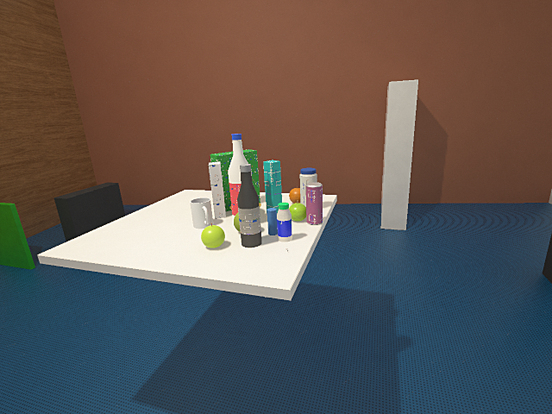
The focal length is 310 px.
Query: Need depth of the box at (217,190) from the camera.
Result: 1.091 m.
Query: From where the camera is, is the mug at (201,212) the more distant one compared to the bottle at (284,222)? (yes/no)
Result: Yes.
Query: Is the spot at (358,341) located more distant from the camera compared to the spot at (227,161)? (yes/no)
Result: Yes.
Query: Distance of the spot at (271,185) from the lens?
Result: 1.069 m.
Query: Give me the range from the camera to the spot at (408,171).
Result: 2.603 m.
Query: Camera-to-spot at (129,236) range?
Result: 0.995 m.
